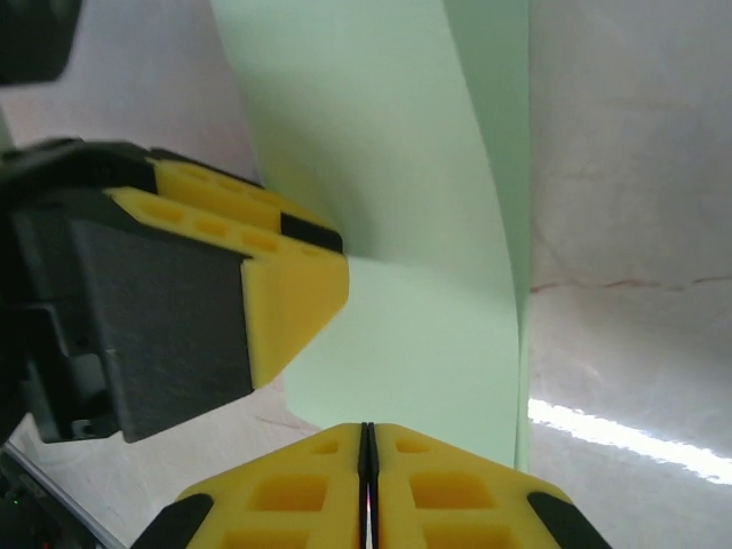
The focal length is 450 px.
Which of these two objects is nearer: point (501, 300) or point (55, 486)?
point (501, 300)

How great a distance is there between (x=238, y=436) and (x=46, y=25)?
17.4 cm

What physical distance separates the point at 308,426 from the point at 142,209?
11.5 centimetres

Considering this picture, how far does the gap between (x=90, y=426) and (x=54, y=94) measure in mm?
223

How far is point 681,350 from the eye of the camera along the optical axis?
10.4 cm

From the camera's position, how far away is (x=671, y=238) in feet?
0.331

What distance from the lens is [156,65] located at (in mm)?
195

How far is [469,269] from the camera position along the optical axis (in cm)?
13.1

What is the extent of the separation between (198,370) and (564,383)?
0.312 feet

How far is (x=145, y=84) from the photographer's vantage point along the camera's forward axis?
0.202 m

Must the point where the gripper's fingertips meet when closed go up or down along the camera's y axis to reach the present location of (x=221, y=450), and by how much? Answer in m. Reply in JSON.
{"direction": "down", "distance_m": 0.052}

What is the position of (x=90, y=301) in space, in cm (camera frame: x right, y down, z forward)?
(-5.8, 0.5, 9.5)

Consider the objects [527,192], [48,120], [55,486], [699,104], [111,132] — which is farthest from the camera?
[55,486]

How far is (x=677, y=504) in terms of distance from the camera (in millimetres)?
111

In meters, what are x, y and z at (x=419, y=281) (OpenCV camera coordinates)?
(0.018, 0.002, 0.141)

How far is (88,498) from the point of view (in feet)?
1.135

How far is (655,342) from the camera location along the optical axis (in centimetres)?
10.7

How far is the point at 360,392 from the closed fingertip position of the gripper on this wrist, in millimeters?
71

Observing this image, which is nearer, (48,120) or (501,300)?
(501,300)

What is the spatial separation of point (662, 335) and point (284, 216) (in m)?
0.109

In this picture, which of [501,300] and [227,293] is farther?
[501,300]

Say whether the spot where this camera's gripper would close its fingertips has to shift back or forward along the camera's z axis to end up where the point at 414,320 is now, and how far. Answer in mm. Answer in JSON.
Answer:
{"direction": "forward", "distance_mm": 52}

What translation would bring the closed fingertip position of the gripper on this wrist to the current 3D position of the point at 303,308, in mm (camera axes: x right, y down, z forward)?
(-16, -27, 23)

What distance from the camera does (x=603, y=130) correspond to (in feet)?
0.344

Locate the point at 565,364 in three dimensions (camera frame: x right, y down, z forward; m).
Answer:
(0.055, 0.024, 0.120)

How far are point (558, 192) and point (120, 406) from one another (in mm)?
119

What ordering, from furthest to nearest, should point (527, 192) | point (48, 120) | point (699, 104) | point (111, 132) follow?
point (48, 120) > point (111, 132) > point (527, 192) > point (699, 104)
